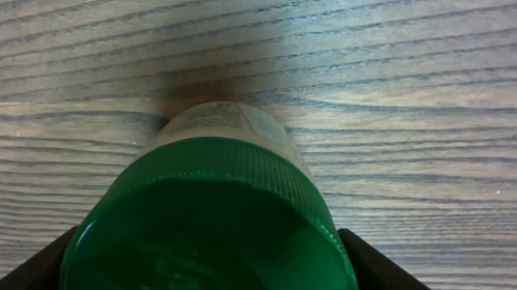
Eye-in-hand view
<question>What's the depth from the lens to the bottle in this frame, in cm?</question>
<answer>7.1</answer>
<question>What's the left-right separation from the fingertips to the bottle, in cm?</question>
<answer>0.2 to the left</answer>
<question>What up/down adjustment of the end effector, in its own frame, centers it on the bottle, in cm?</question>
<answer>2.0 up</answer>
